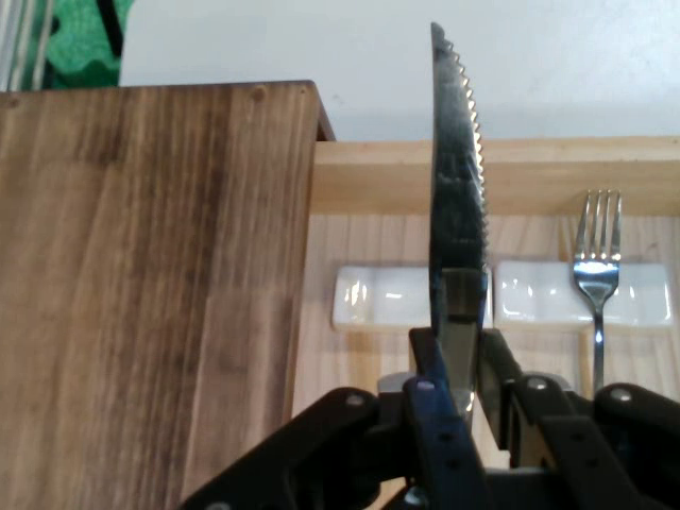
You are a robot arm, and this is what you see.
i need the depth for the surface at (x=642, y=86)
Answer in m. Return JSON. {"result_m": 0.483}
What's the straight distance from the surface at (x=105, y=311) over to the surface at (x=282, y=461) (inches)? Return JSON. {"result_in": 10.9}
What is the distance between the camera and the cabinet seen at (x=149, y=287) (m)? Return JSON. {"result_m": 0.360}
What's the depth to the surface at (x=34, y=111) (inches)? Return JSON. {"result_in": 16.2}
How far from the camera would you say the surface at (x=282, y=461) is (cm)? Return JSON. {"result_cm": 11.1}
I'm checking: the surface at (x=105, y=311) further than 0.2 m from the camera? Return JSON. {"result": true}
